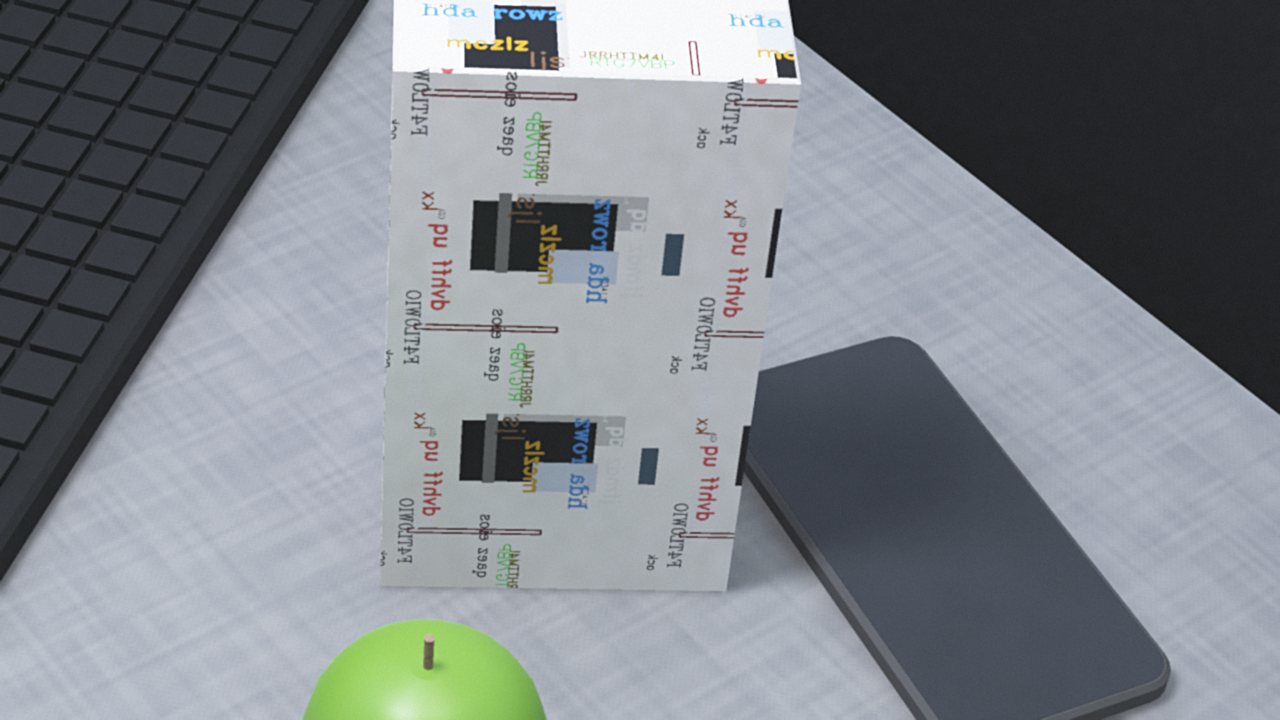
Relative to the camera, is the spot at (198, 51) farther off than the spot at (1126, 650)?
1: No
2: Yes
2
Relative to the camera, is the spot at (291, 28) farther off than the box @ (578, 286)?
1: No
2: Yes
2
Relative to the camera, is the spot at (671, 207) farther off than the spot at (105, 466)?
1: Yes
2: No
2
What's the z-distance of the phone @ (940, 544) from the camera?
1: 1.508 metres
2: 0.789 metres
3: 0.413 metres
2
